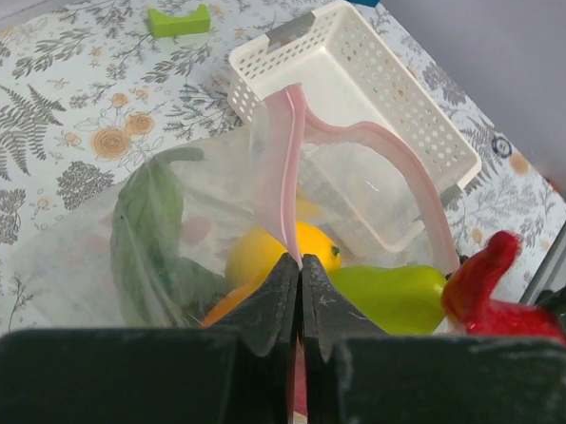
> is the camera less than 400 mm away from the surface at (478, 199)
no
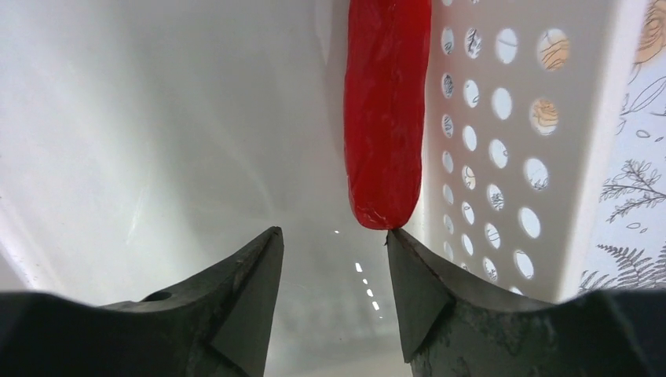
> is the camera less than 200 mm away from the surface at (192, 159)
yes
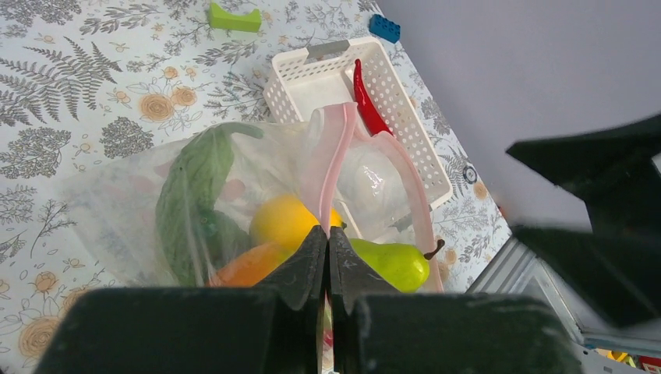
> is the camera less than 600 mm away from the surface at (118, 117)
yes
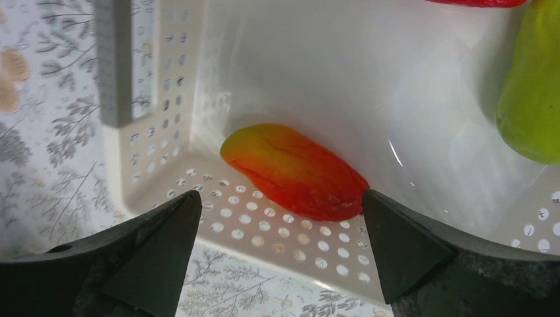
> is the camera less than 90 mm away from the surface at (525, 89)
no
